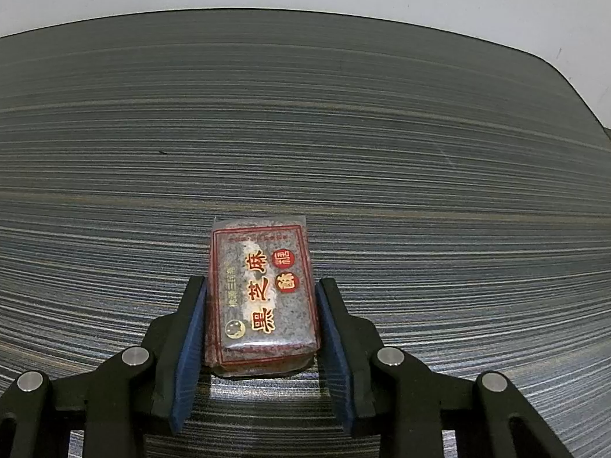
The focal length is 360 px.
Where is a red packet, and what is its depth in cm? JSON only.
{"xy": [261, 330], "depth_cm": 9.7}
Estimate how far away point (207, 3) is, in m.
0.301
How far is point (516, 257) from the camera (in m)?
0.146
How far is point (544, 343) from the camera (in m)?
0.116
